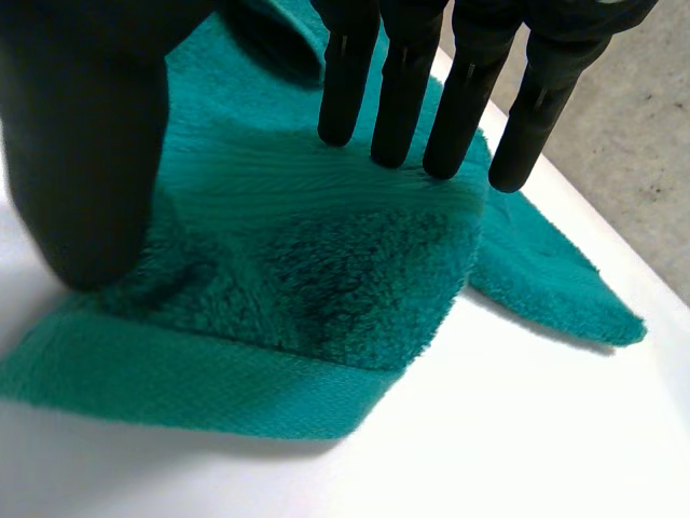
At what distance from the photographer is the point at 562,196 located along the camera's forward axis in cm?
53.7

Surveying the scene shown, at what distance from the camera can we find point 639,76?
2.004 ft

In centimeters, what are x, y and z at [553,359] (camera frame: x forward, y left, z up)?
(22.0, -11.1, -5.5)

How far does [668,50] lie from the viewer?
58.7 centimetres

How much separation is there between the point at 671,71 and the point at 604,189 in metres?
0.18

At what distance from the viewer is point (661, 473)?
214mm

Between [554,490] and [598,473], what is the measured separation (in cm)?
3.3

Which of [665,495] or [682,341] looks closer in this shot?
[665,495]

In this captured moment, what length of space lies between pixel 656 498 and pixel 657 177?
57.1 cm

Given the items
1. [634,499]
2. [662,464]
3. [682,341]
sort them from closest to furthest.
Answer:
[634,499]
[662,464]
[682,341]

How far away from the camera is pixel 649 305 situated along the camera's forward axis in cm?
43.8

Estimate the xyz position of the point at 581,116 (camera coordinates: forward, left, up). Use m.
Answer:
(0.664, -0.379, 0.220)

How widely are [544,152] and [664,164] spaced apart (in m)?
0.17

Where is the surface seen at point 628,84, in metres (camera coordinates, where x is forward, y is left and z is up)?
(0.621, -0.423, 0.252)

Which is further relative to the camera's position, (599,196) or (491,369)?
(599,196)

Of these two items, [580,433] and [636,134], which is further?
[636,134]

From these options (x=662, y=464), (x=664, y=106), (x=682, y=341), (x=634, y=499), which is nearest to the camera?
(x=634, y=499)

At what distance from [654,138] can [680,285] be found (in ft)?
0.71

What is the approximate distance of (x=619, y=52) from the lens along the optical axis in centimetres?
62.2

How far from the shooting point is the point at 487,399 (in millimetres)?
177

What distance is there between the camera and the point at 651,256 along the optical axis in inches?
24.80

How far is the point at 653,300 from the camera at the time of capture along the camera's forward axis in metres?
0.47

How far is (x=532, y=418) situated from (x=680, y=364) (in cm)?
27.6
